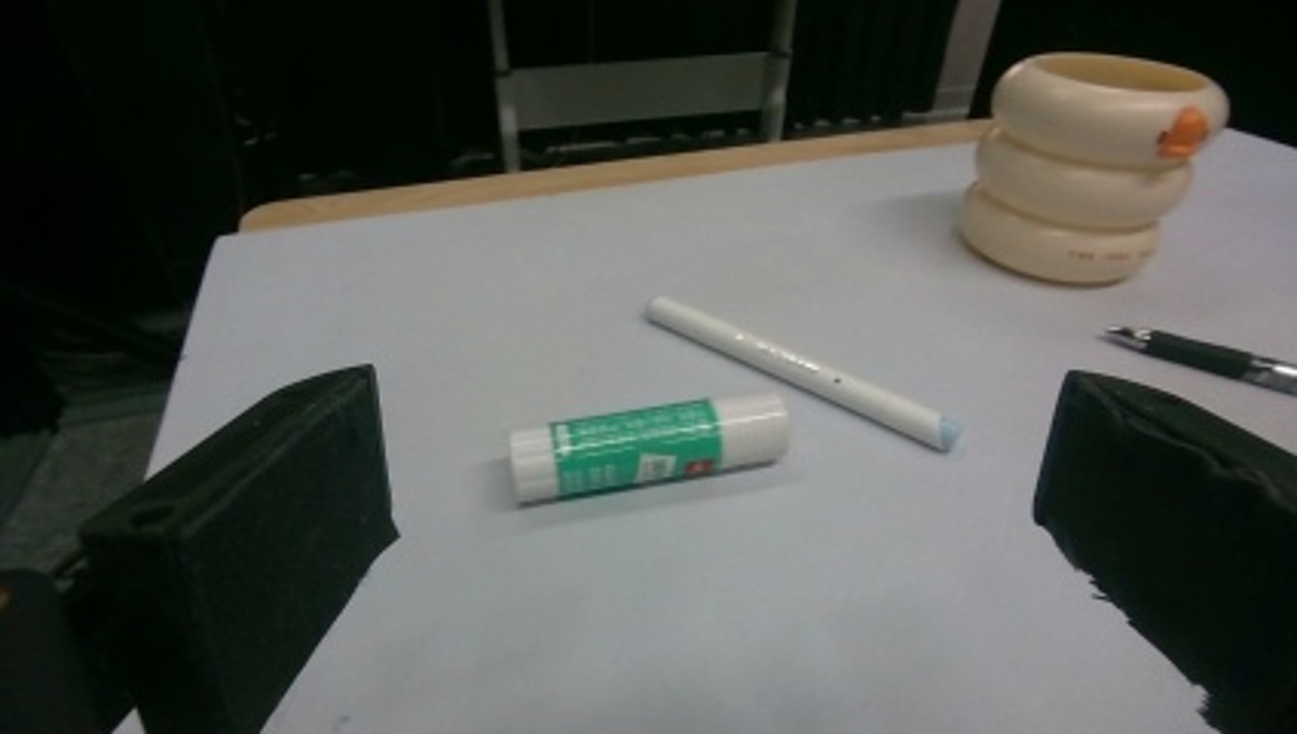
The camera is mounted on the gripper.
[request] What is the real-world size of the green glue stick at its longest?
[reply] 3.8 inches
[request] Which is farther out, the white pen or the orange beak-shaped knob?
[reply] the orange beak-shaped knob
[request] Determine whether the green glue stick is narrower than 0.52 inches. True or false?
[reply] false
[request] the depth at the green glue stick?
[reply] 8.7 inches
